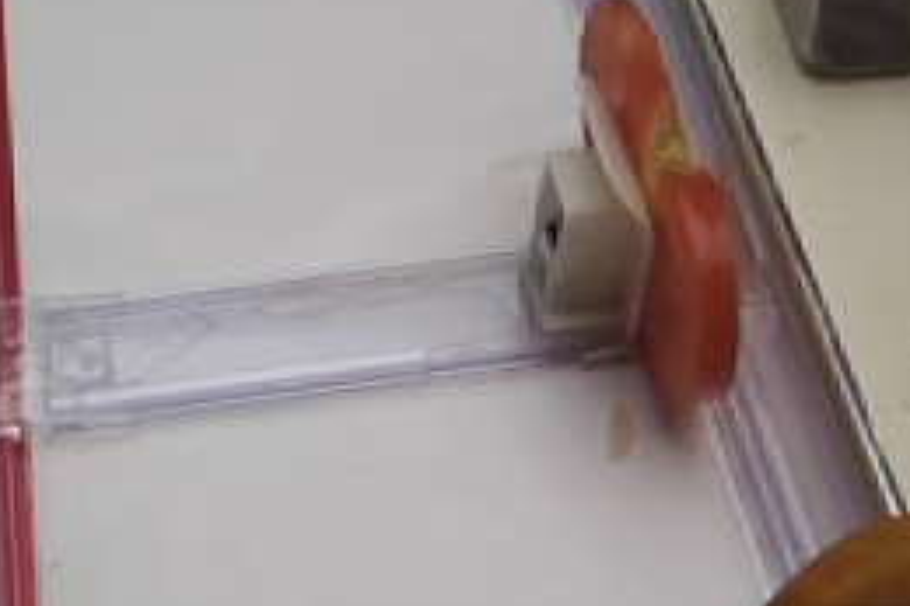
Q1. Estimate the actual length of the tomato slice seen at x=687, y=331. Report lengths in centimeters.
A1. 5.2 centimetres

